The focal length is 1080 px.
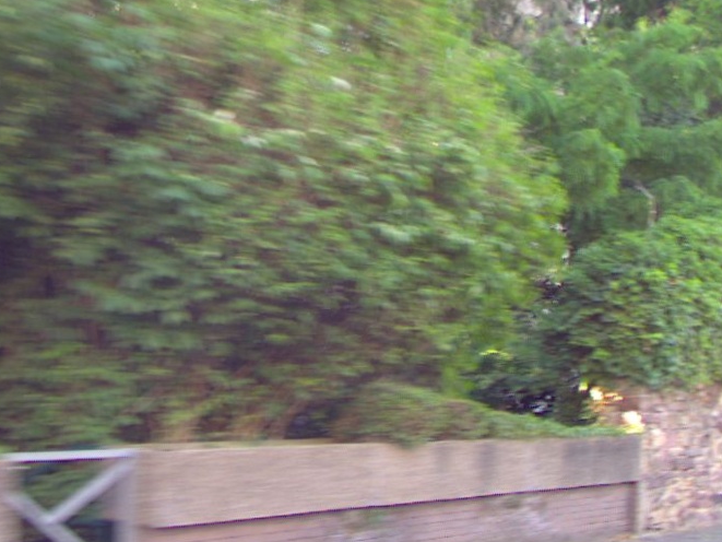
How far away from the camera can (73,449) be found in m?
5.54

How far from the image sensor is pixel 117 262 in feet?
20.2

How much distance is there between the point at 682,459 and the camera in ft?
36.7

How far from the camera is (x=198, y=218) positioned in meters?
6.00

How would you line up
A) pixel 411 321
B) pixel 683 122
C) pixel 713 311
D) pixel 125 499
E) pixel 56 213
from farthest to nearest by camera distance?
pixel 683 122
pixel 713 311
pixel 411 321
pixel 56 213
pixel 125 499

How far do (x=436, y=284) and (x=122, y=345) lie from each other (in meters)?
2.19

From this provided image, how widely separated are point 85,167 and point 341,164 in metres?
1.53

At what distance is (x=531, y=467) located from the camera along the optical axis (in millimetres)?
8919

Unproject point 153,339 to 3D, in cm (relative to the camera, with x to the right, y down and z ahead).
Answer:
(-117, 36, 614)

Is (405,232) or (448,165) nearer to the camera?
(405,232)

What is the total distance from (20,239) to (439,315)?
9.66ft

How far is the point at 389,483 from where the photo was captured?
7.42 meters

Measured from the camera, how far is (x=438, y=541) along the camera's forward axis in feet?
26.2

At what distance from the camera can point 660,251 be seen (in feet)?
35.3

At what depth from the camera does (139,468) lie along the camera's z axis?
5861 millimetres

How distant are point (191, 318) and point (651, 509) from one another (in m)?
5.85

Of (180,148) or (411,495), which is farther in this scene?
(411,495)

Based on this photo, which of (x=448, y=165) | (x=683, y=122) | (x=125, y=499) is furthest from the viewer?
(x=683, y=122)

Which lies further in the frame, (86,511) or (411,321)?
(411,321)

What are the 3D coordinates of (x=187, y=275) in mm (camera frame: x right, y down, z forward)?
(-975, 15, 6121)

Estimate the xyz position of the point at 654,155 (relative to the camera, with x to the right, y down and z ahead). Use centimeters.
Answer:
(375, -142, 1604)

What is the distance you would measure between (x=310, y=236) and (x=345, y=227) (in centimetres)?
26

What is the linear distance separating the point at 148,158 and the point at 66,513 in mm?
2191
